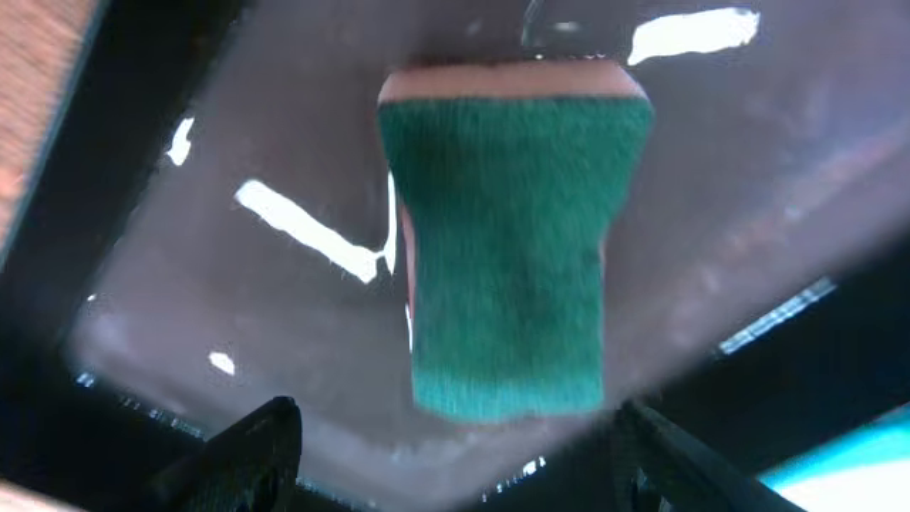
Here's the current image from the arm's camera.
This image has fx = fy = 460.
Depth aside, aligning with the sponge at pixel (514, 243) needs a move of 14 millimetres to the right and 28 millimetres up.
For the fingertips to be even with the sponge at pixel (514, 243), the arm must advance 27 millimetres.
